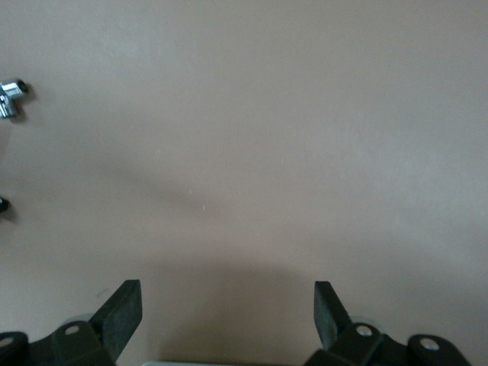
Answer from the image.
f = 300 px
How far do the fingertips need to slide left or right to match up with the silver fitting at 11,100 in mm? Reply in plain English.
To be in line with the silver fitting at 11,100, the fingertips should slide 258mm to the left.
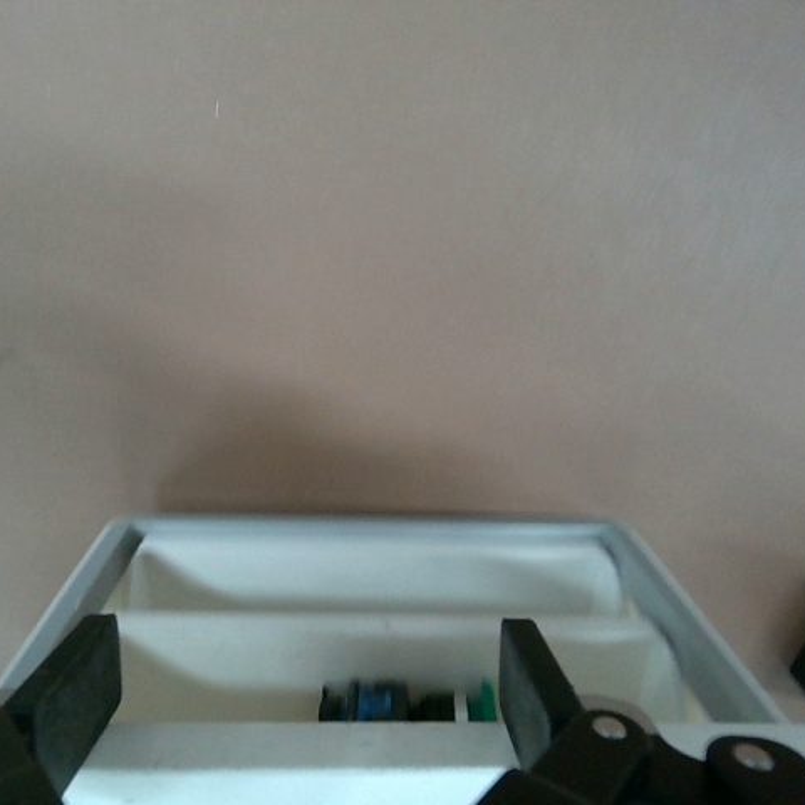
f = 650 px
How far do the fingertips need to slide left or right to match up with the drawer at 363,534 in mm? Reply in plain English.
To be in line with the drawer at 363,534, the fingertips should slide 17mm to the right.
